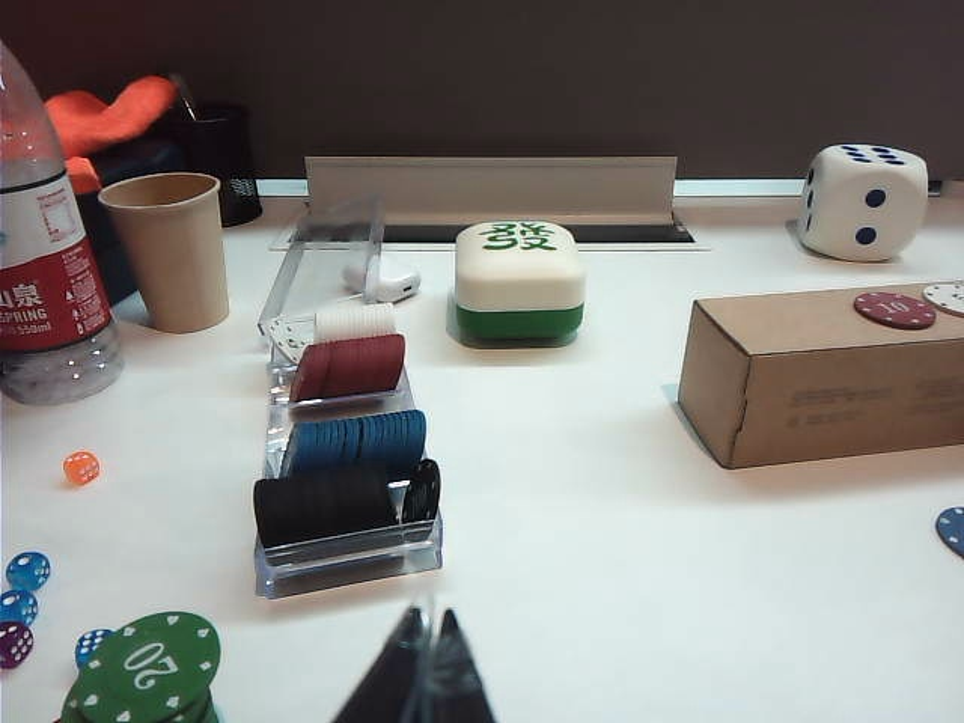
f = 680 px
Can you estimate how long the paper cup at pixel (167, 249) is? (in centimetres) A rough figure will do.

11

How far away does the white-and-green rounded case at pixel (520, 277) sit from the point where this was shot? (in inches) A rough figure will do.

17

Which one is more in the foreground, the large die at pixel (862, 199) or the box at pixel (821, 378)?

box

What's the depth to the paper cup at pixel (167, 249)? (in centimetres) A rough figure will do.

44

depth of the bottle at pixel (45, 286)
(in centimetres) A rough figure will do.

37

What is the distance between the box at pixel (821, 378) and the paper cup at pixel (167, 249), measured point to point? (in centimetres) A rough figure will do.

39

